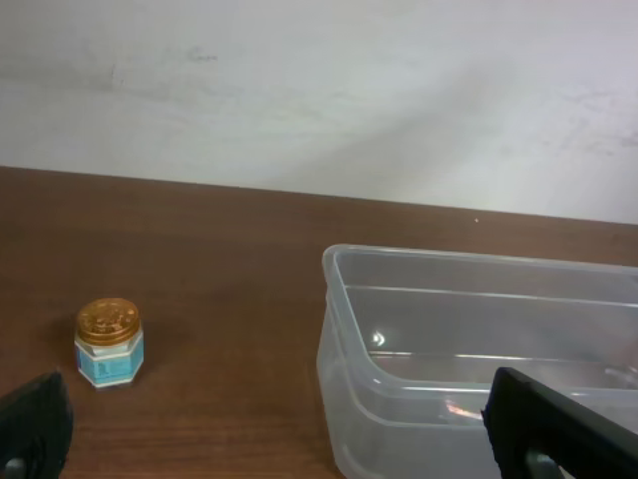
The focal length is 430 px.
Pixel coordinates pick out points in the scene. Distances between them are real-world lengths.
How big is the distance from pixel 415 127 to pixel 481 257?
335 mm

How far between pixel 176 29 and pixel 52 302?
35.4cm

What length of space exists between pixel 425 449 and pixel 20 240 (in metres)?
0.416

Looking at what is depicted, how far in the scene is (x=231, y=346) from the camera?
34.3 cm

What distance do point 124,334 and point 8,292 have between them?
0.522 feet

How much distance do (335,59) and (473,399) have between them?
0.465 metres

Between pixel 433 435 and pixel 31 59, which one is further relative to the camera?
pixel 31 59

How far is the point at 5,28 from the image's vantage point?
0.475 m

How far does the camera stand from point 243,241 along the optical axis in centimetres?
49.2

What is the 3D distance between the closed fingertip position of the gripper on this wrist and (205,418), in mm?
215

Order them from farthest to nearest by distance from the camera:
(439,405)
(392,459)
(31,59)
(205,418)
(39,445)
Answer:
(31,59), (205,418), (392,459), (439,405), (39,445)

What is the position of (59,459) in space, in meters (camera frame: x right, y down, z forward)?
(-0.055, 0.047, 0.086)

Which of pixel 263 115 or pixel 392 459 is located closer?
pixel 392 459

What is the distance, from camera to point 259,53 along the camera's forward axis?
54.2 cm

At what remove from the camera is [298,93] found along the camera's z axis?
0.575 meters

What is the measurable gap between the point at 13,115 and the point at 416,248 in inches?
21.39

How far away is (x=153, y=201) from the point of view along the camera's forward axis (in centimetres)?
53.7

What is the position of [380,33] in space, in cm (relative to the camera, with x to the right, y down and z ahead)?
(7.8, -26.2, 55.8)

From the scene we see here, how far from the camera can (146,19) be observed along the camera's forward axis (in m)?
0.500

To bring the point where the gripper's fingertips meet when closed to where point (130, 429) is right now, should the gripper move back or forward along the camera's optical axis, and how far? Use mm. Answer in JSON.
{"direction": "forward", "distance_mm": 167}

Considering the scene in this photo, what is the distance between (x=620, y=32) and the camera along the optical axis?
613 millimetres

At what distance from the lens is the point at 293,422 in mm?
292

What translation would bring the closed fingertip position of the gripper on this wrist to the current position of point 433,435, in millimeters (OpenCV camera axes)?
(71, 73, 146)

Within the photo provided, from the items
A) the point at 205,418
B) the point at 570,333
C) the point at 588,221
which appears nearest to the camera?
the point at 205,418

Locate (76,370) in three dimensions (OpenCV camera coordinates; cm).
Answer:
(-17.2, 9.3, 29.1)

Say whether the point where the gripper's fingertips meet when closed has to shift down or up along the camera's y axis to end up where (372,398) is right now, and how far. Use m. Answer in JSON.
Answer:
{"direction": "down", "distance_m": 0.051}

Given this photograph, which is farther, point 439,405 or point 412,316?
point 412,316
